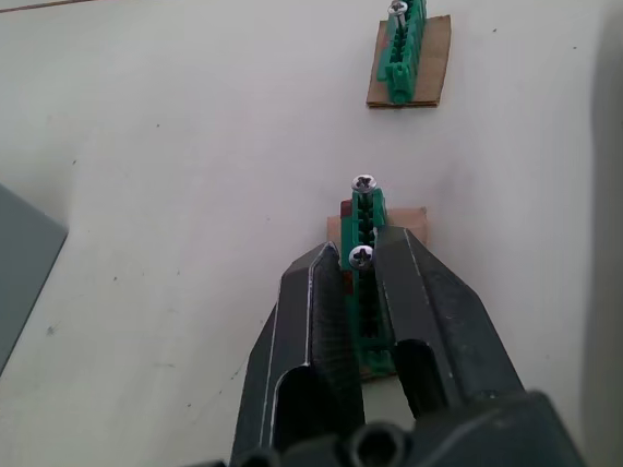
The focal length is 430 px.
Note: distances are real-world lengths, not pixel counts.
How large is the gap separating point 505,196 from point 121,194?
5.50 inches

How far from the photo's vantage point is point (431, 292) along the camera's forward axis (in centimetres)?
7.0

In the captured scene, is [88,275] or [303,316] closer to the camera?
[303,316]

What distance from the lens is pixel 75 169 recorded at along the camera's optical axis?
187mm

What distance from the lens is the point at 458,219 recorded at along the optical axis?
114 millimetres

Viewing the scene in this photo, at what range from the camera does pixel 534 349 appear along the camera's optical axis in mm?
97

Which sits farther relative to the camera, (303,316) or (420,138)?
(420,138)

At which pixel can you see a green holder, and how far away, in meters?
(364, 234), 0.108 meters

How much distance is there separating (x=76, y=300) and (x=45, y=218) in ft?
0.110

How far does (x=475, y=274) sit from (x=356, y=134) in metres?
0.062

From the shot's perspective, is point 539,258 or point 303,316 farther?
point 539,258

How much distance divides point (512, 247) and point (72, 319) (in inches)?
5.61

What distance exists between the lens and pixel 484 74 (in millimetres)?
140

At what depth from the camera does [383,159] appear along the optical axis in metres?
0.133

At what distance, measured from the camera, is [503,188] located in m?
0.118

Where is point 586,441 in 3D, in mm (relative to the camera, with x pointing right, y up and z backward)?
(58, -43, -87)

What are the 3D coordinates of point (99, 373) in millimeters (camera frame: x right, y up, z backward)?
(-66, -44, -136)

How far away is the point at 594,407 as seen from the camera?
0.090 m
